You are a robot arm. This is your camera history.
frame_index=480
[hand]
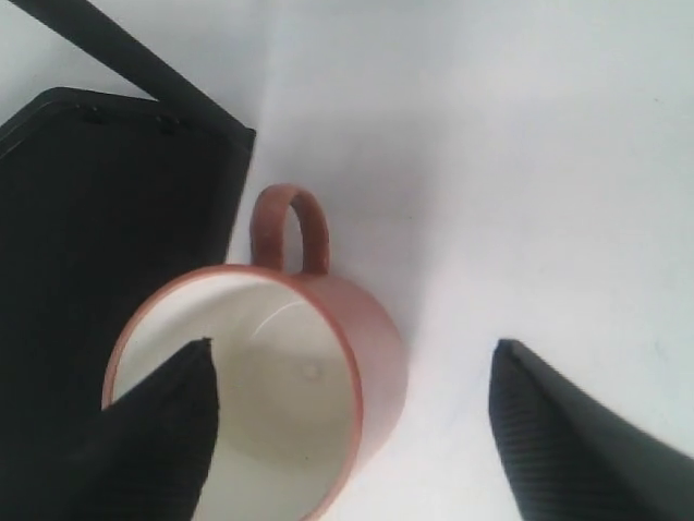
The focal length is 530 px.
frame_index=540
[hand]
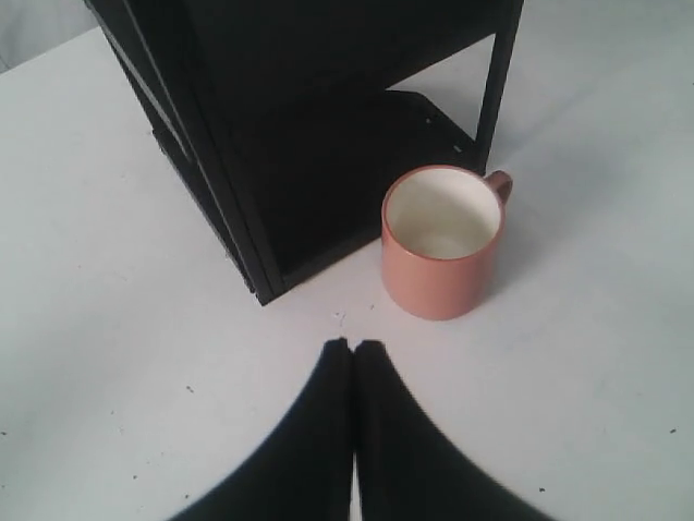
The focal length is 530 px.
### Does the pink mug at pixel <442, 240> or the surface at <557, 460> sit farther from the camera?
the pink mug at pixel <442, 240>

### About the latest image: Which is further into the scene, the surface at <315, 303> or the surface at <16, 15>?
the surface at <16, 15>

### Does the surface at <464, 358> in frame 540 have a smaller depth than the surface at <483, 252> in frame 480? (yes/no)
no

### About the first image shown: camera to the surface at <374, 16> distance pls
26.4 centimetres

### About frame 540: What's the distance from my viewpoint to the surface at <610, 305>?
40.6 centimetres

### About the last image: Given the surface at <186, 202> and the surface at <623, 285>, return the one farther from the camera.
the surface at <186, 202>

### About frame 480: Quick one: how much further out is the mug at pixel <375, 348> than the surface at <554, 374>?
8.3 centimetres

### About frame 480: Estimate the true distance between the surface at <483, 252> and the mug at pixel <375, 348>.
7.8 centimetres

